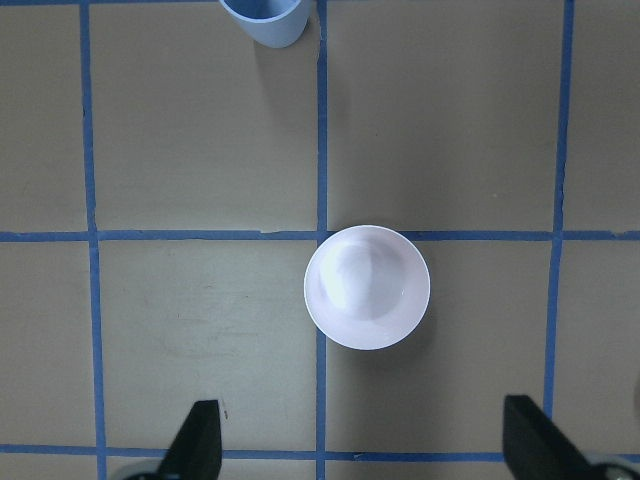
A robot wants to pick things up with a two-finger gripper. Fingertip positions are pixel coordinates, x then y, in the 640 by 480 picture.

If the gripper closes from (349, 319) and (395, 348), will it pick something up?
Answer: No

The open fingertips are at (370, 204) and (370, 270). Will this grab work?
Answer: Yes

